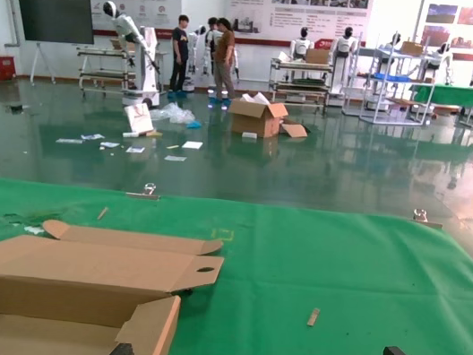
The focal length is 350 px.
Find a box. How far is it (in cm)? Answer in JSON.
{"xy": [257, 118], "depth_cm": 404.5}
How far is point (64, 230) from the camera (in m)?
0.599
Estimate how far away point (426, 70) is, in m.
4.814
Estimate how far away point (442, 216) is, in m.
2.524
